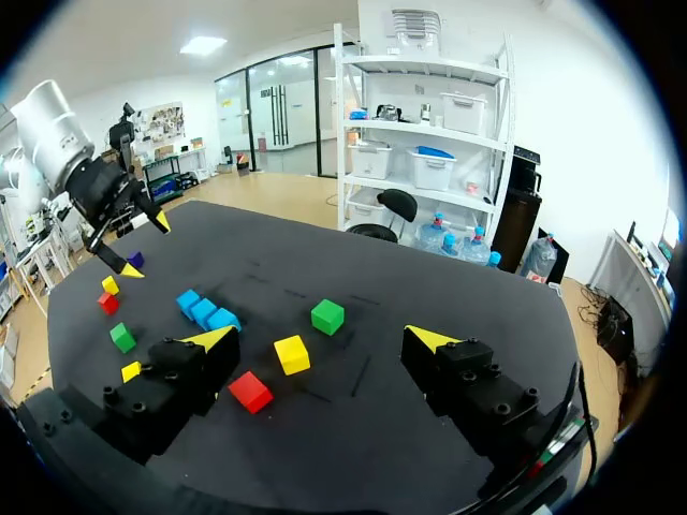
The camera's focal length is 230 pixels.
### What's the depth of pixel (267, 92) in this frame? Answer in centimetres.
Close to 308.4 cm.

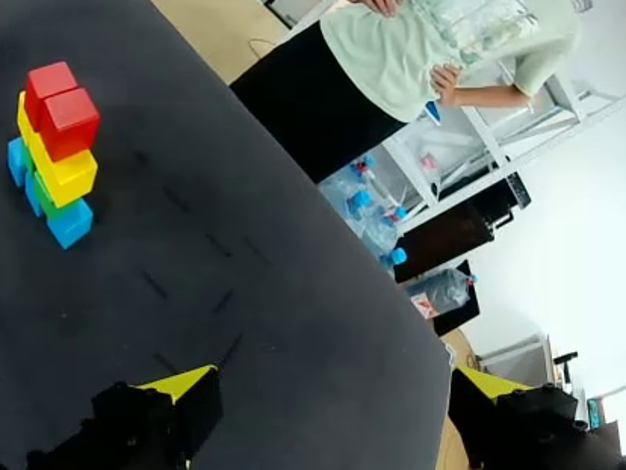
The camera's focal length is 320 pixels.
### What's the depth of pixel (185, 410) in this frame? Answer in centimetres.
Close to 7.5 cm.

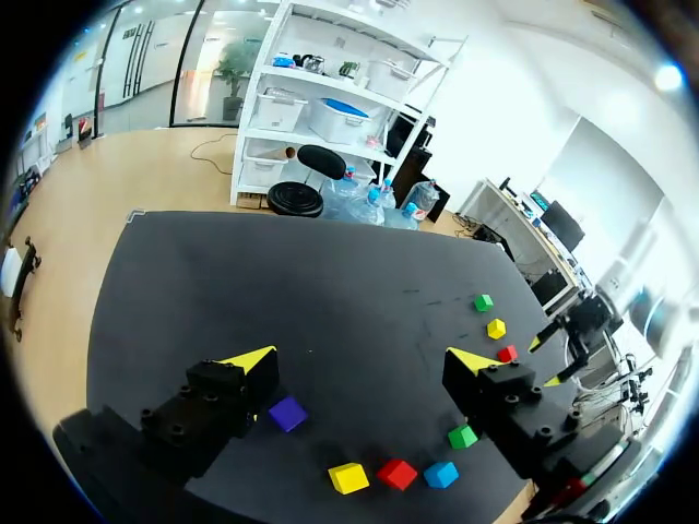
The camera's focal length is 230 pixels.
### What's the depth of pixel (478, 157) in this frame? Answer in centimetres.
Close to 222.9 cm.

